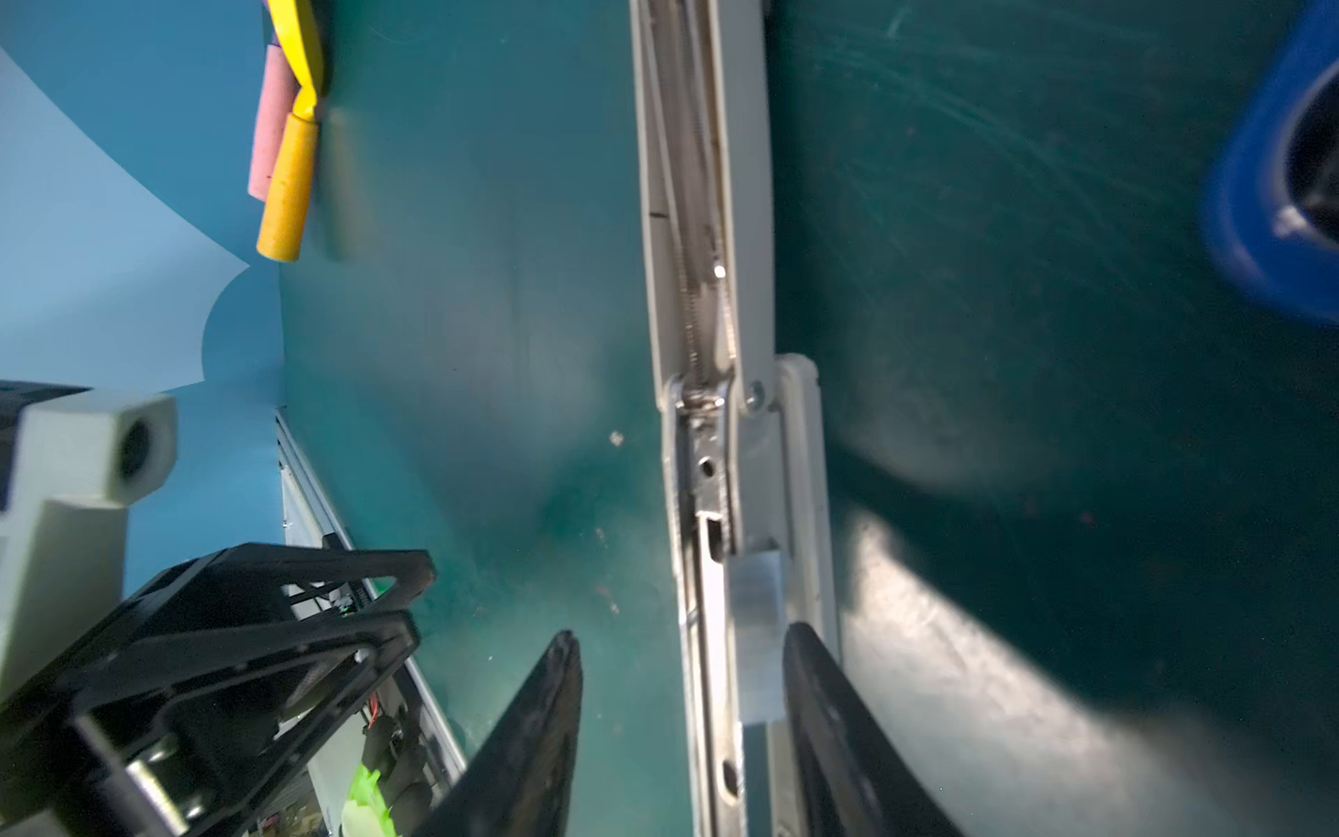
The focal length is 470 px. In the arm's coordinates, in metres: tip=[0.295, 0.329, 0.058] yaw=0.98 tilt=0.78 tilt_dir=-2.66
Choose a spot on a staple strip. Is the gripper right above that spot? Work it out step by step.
Staple strip: pixel (754, 616)
Going straight down, the gripper lands at: (722, 609)
Error right in the picture ≈ 0.011 m
Error up in the picture ≈ 0.005 m
Picture right, in the arm's axes = (cos(yaw), sin(yaw)) = (cos(0.98), sin(0.98)) = (0.557, 0.830)
Picture up, in the arm's axes = (-sin(yaw), cos(yaw)) = (-0.830, 0.557)
Move = error right * picture right + error up * picture up = 0.011 * (0.557, 0.830) + 0.005 * (-0.830, 0.557) = (0.002, 0.012) m
Goal = tip + move = (0.295, 0.329) + (0.002, 0.012) = (0.297, 0.341) m
Length of the move = sqrt(0.002^2 + 0.012^2) = 0.012 m
Lined up (within 0.02 m)? 0.012 < 0.02, so yes
